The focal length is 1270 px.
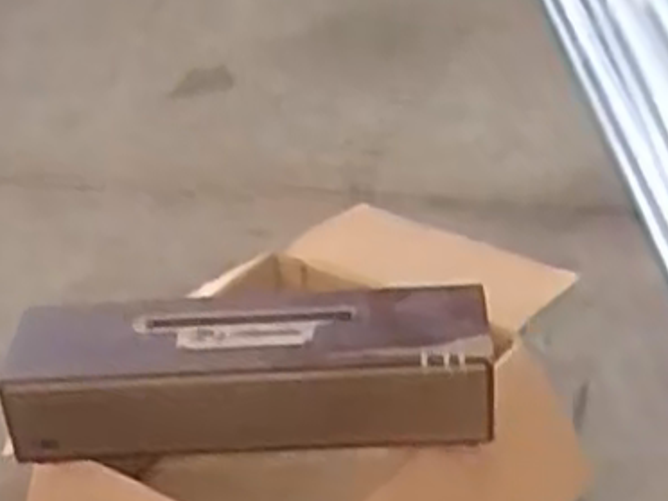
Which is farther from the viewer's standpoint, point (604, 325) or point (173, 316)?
point (604, 325)

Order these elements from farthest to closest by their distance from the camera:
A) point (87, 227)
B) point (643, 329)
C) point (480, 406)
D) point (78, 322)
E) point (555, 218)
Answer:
point (87, 227) > point (555, 218) > point (643, 329) > point (78, 322) > point (480, 406)

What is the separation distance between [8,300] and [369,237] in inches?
22.57

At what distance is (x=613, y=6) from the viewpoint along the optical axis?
1.957m

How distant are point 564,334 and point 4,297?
0.755 m

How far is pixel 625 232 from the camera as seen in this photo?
1362mm

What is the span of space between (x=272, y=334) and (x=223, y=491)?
0.662 ft

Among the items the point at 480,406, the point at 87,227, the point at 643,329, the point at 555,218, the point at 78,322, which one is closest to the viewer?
the point at 480,406

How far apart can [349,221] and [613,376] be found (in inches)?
12.08

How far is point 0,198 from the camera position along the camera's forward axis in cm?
181.8

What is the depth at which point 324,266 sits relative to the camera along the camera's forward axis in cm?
129.1

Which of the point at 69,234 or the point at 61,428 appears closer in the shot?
the point at 61,428

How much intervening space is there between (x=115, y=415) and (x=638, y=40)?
1.119m

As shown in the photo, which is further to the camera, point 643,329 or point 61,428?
point 643,329

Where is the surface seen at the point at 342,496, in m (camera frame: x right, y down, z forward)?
(0.007, 0.220, 1.136)

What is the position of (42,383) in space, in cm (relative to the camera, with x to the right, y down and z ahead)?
(-23.2, 10.6, 101.7)

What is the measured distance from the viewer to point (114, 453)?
1020 mm

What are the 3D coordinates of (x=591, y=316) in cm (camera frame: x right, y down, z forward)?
(25.8, 6.6, 126.9)

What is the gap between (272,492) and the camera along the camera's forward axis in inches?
45.13

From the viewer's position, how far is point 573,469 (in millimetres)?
1026

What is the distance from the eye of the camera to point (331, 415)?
3.240 feet

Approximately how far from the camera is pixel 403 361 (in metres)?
0.986

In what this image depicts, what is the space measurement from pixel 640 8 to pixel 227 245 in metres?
0.760
